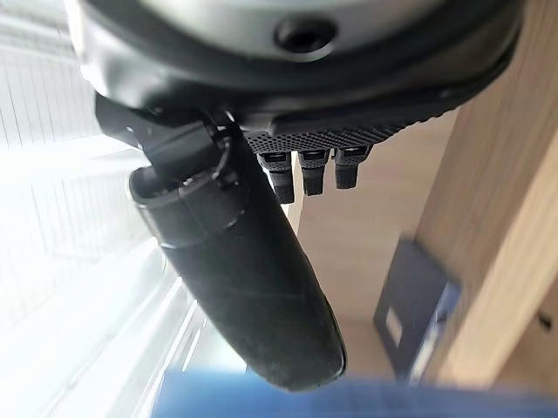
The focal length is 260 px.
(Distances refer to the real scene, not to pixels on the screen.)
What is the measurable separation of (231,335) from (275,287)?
0.062 ft

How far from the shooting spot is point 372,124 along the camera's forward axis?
0.062m

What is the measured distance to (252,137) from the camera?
0.083 meters

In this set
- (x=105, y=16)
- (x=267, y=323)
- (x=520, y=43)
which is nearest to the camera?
(x=105, y=16)

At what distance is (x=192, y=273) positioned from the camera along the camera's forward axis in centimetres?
6.0

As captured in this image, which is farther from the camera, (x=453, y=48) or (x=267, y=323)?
(x=267, y=323)

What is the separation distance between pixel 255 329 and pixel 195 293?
0.017 m

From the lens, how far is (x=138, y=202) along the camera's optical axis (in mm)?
55

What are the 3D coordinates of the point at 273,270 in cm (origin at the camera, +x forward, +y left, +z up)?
(6.1, 0.1, -1.2)

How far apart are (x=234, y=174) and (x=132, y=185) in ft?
0.073

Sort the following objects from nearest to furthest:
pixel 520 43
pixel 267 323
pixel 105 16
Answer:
pixel 105 16, pixel 267 323, pixel 520 43

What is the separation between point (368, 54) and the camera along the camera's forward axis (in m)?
0.045

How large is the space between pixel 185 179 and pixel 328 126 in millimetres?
34

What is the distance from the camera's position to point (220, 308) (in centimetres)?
6.4

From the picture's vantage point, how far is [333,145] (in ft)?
0.335

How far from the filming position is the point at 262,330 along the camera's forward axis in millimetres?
66

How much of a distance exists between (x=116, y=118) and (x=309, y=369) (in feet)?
0.253

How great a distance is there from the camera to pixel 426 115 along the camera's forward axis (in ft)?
0.198

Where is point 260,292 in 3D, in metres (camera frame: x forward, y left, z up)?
(0.062, 0.004, -0.017)

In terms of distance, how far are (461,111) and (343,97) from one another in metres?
0.636

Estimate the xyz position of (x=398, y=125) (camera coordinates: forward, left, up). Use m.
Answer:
(0.069, -0.031, 0.024)

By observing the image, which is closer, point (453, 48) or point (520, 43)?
point (453, 48)
